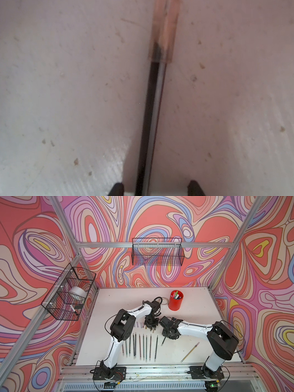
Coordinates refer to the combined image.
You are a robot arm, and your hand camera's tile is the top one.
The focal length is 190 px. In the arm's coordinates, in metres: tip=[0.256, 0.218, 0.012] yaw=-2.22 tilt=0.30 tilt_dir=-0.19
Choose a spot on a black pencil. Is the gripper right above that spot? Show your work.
Black pencil: at (150, 121)
Going straight down, the gripper lands at: (159, 185)
Offset right in the picture ≈ -0.004 m
Offset up in the picture ≈ 0.035 m
Picture right, in the arm's axes = (cos(yaw), sin(yaw)) = (cos(-2.22), sin(-2.22)) = (-0.605, -0.797)
Picture up, in the arm's axes = (-sin(yaw), cos(yaw)) = (0.797, -0.605)
Move = offset right * picture right + offset up * picture up = -0.004 * (-0.605, -0.797) + 0.035 * (0.797, -0.605) = (0.030, -0.018) m
Target = tip + move = (0.256, 0.218) + (0.030, -0.018) = (0.286, 0.200) m
Length of the move = sqrt(0.030^2 + (-0.018)^2) = 0.035 m
Lined up (within 0.02 m)? 0.035 >= 0.02, so no
